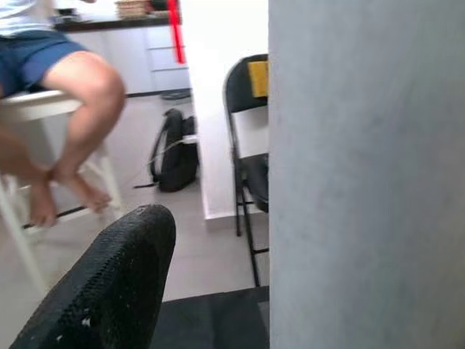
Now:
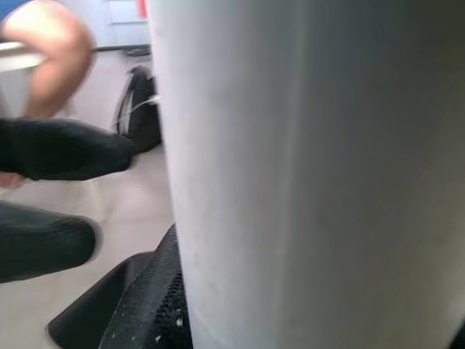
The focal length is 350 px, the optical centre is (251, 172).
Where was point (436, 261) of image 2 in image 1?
out of view
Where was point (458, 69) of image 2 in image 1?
out of view
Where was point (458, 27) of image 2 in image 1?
out of view
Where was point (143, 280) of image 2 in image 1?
on the gripper
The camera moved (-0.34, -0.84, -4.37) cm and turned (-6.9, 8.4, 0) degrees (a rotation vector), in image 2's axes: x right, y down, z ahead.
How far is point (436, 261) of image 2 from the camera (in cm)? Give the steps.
Same point in image 1: out of view, so can't triangulate
Depth: about 5.4 cm
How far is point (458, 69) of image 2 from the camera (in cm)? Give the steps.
Same point in image 1: out of view, so can't triangulate
Depth: about 4.3 cm
